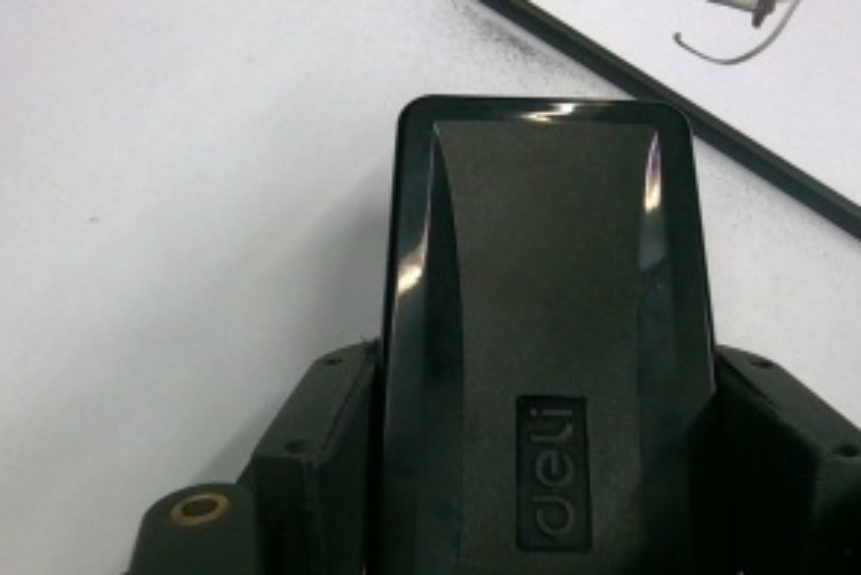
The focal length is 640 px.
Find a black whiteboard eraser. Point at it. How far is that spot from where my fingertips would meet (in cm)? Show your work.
Where the fingertips would meet: pixel (538, 393), depth ≈ 11.4 cm
Black whiteboard eraser: pixel (544, 396), depth ≈ 8.0 cm
Ahead = object depth − fingertip depth = 8.0 − 11.4 = -3.4 cm
Right of the fingertips ≈ -0.2 cm
Down from the fingertips ≈ -0.2 cm
Total distance = √(ahead² + right² + down²) = √((-3.4)² + (-0.2)² + (-0.2)²) = 3.4 cm
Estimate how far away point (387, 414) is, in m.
0.080
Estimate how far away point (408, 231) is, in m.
0.087
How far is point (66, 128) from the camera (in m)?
0.143
